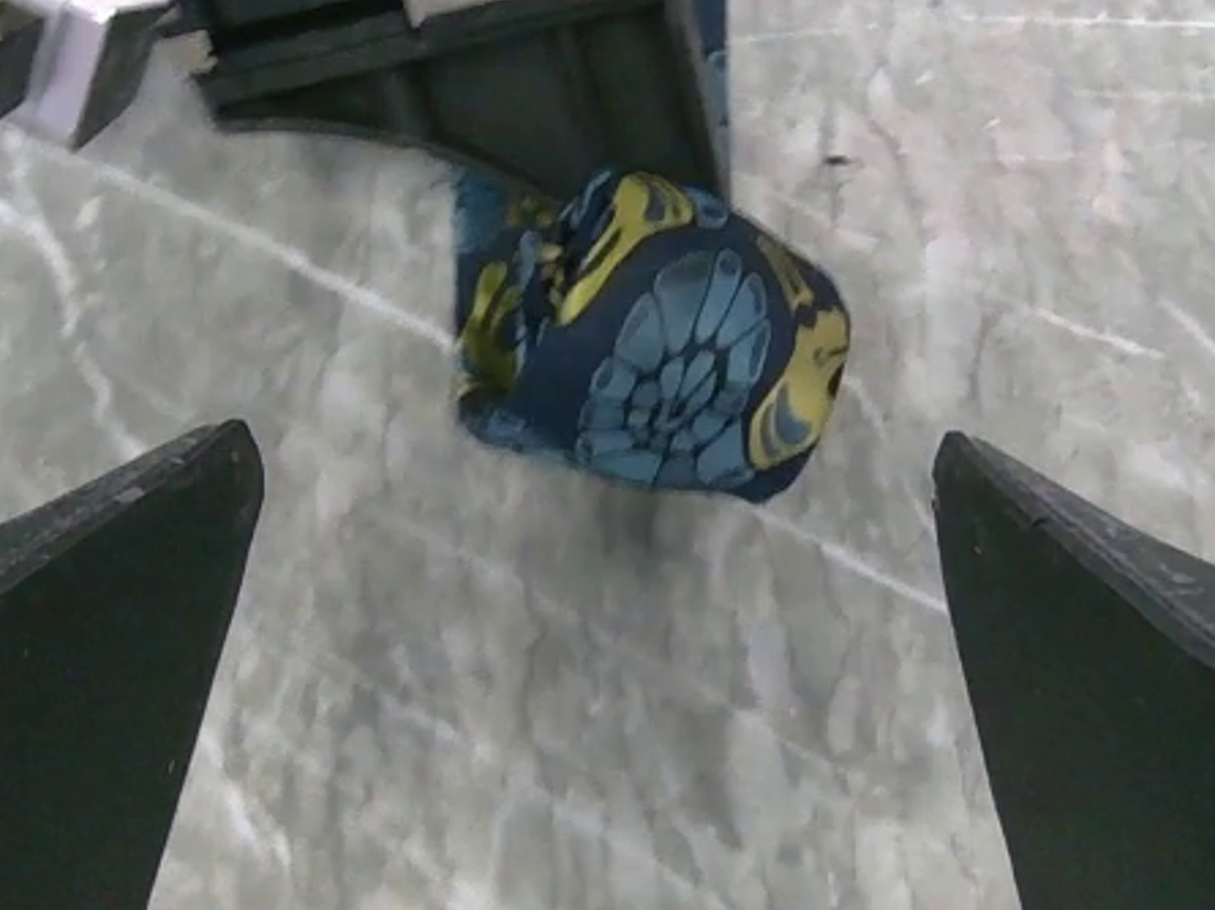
width of the fabric at <655, 328> in scene: 2.4 in
the fabric at <655, 328> z-depth: 8.7 in
